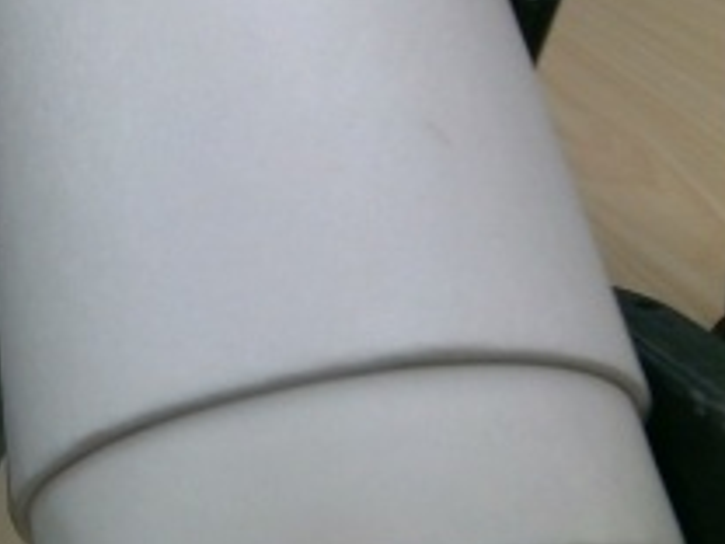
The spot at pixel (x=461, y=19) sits 8 cm from the camera.
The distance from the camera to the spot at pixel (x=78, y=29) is 7 cm.
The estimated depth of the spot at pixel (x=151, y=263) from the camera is 6 cm.
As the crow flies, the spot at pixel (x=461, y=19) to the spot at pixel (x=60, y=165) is 4 cm.
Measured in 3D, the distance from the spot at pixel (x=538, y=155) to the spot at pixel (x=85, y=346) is 5 cm.
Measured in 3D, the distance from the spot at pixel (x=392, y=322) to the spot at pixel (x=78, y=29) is 4 cm.
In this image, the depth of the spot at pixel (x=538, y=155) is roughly 8 cm.
